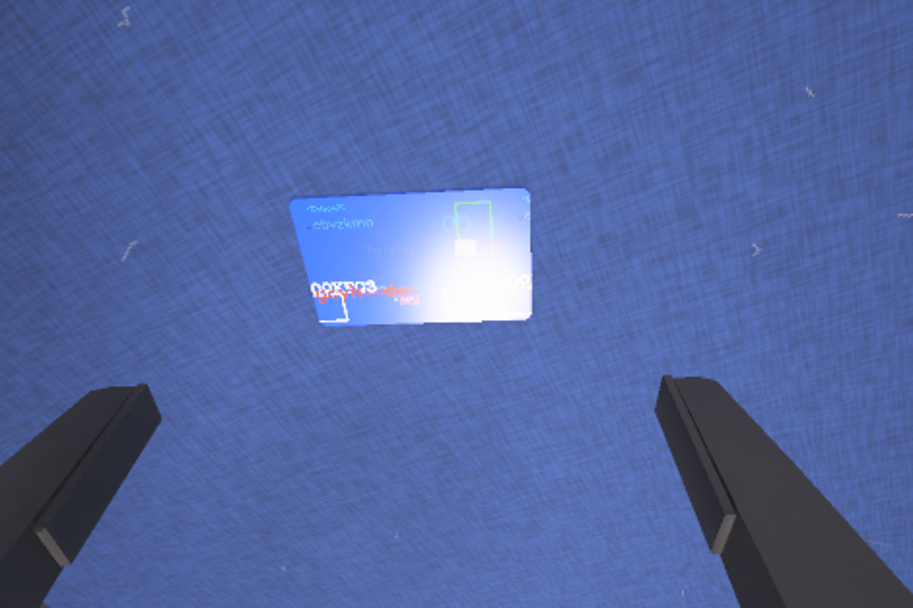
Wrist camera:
> Could you tell me how far to the left or right the point at (x=562, y=533) is from the fingers? Answer in a sentence.
With respect to the gripper tips, the lateral displacement of the point at (x=562, y=533) is 2.3in to the right.
> Could you tell me how far to the left or right the point at (x=638, y=296) is from the fingers? Answer in a sentence.
With respect to the gripper tips, the lateral displacement of the point at (x=638, y=296) is 3.0in to the right.
> Could you tell me how far to the left or right the point at (x=113, y=579) is from the fingers? Answer in a sentence.
With respect to the gripper tips, the lateral displacement of the point at (x=113, y=579) is 8.3in to the left.
> How far is the card near (x=418, y=255) from my fingertips? Answer in a sentence.
The gap from the gripper tips to the card near (x=418, y=255) is around 5.3in.
> How far must I push the gripper forward so the fingertips line up with the point at (x=638, y=296)? Answer in a sentence.
The approach-axis offset between the TCP and the point at (x=638, y=296) is 4.9in.
